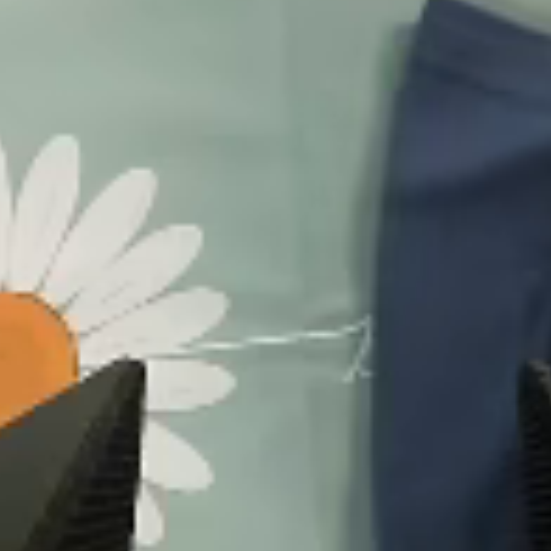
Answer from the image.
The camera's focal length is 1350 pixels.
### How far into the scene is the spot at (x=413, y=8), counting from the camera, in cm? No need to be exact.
38 centimetres

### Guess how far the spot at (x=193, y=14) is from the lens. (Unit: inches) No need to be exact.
14 inches

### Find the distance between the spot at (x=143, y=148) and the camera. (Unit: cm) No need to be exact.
35 centimetres

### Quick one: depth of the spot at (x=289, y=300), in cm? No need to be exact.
37 centimetres

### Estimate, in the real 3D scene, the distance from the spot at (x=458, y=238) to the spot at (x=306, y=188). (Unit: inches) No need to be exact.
2 inches

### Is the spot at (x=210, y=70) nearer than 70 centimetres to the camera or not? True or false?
true

